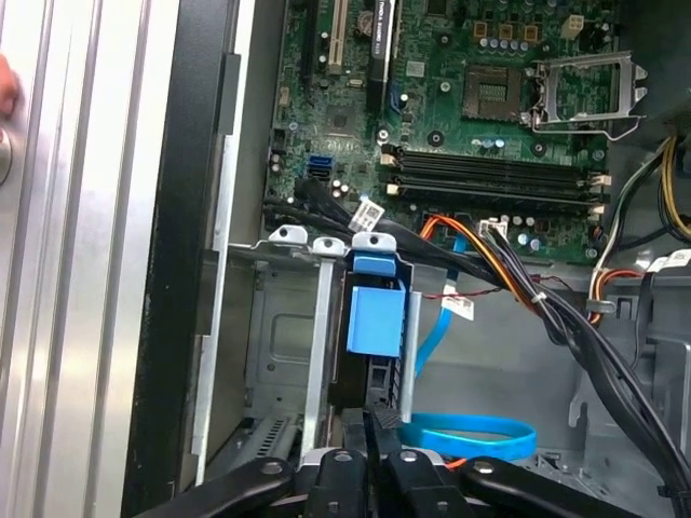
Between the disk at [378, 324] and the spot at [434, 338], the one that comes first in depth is the disk at [378, 324].
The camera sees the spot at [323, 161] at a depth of 30.7 centimeters.
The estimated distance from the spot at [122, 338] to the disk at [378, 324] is 25.0 centimeters.
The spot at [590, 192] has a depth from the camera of 29.5 centimeters.
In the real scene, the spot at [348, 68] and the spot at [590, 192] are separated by 19.4 centimeters, point to point.
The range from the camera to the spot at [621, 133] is 28.8 centimeters.
